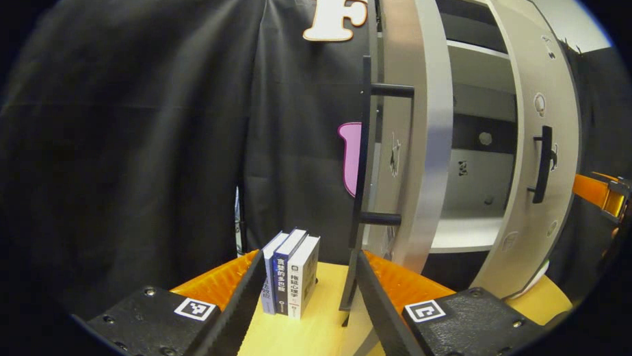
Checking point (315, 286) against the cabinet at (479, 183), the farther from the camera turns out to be point (315, 286).
